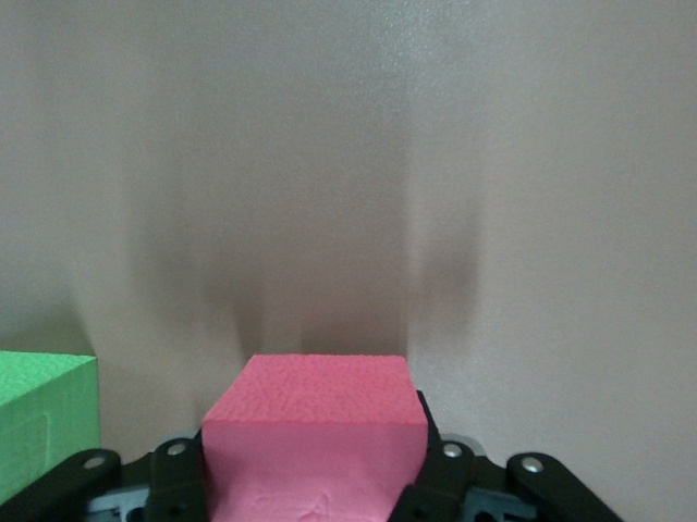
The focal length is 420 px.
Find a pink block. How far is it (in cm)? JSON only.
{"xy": [316, 437], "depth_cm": 10.9}
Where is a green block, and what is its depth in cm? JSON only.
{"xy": [49, 394], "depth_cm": 16.0}
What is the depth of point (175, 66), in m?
0.169
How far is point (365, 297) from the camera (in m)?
0.177
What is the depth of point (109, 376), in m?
0.186
